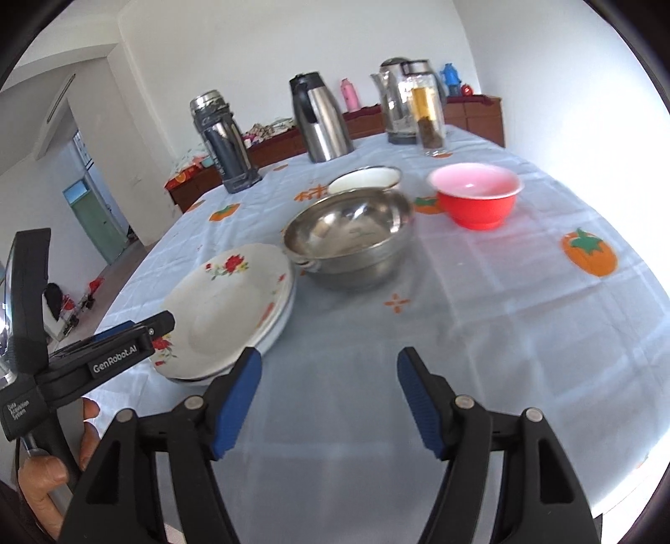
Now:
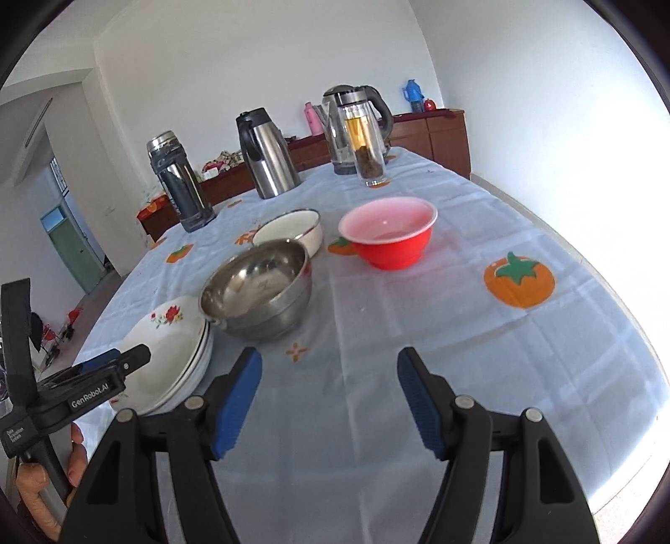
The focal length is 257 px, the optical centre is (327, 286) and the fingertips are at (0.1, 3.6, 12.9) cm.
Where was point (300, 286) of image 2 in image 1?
[407, 233]
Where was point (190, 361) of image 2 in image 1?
[267, 313]
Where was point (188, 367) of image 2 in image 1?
[264, 318]
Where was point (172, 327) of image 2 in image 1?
[234, 278]
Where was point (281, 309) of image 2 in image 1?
[385, 256]
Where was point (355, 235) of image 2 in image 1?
[451, 190]
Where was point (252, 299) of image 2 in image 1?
[344, 245]
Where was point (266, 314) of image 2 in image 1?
[367, 260]
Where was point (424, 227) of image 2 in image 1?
[513, 190]
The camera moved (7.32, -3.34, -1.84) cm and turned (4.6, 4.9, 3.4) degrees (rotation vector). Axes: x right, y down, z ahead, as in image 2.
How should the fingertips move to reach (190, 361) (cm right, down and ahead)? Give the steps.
Match in image 1: (267, 313)
Lens distortion: too large to triangulate
Depth by eye ≈ 20.7 cm
Right of the camera ≈ -12.7 cm
Down from the camera ≈ 7.0 cm
From the fingertips = (right, down, depth) - fingertips = (-12.7, 7.0, 20.7) - (0.1, 3.6, 12.9) = (-12.8, 3.4, 7.8) cm
Is that point where the fingertips would close? no
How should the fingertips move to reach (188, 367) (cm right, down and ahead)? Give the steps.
Match in image 1: (264, 318)
Lens distortion: too large to triangulate
Depth by eye ≈ 20.4 cm
Right of the camera ≈ -12.9 cm
Down from the camera ≈ 7.5 cm
From the fingertips = (right, down, depth) - fingertips = (-12.9, 7.5, 20.4) - (0.1, 3.6, 12.9) = (-13.0, 3.9, 7.5) cm
Is that point where the fingertips would close? no
